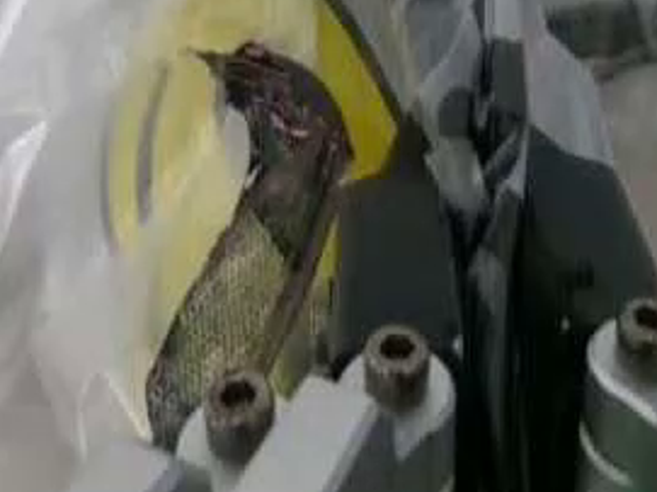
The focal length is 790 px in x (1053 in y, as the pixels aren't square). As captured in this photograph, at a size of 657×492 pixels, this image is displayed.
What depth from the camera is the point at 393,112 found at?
0.12 meters

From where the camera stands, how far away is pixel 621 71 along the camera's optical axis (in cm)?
35.7

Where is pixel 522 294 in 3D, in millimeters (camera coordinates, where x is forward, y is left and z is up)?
(102, -25, -5)

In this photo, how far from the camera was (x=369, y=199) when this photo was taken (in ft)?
0.37

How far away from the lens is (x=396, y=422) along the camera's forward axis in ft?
0.28

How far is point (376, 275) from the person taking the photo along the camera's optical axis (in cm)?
9.9

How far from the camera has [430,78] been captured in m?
0.12

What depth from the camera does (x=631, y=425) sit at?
0.276ft

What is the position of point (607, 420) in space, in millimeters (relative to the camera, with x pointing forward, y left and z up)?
(86, -30, -14)

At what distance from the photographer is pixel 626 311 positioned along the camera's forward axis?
8.8 centimetres

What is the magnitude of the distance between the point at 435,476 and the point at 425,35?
0.06m

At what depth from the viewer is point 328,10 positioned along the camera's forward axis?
13.2cm

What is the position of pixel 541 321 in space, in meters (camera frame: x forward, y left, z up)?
(0.096, -0.026, -0.007)
